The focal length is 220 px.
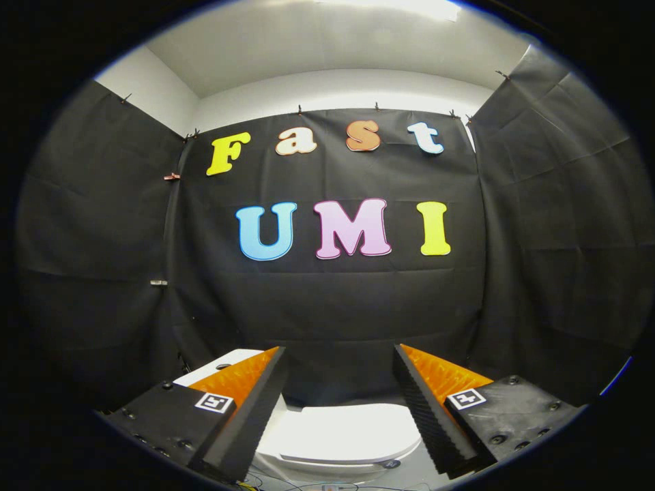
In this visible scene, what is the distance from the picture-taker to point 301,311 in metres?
1.000

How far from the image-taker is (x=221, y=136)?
1403mm

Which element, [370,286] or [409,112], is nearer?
[370,286]

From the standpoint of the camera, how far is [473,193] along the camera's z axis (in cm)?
107.6

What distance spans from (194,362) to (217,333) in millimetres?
355

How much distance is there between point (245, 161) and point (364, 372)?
1523 millimetres

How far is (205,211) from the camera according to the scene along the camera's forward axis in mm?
1176

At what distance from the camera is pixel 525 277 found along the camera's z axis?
27.49 inches

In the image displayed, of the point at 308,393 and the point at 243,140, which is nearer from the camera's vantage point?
the point at 308,393

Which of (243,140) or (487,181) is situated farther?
(243,140)

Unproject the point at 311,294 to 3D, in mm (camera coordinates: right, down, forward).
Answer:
(-76, 257, 1009)

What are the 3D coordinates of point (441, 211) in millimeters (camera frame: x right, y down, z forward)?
(598, -215, 1060)

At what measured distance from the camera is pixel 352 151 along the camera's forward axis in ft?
3.926

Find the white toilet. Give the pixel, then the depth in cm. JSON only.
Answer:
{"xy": [226, 360], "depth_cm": 57.8}

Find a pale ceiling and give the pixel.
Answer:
(341, 48)

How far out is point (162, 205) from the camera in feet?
3.879

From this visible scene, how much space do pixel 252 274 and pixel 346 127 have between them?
1156mm

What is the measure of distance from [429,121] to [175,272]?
202.7 cm

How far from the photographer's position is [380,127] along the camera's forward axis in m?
1.233
